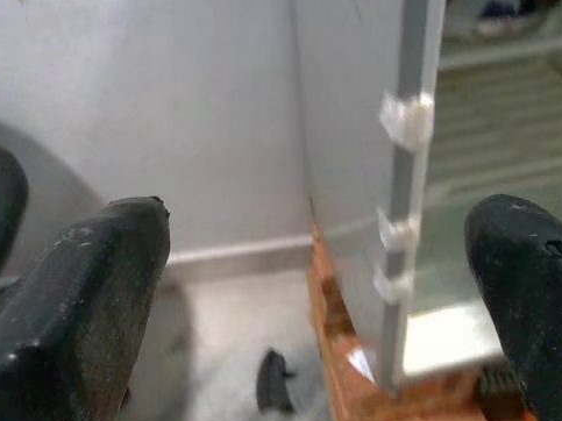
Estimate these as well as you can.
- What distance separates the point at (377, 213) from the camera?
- 458 mm
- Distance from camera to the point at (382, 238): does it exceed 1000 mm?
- No
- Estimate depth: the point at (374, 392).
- 687 mm
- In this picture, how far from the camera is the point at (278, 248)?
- 1022 mm
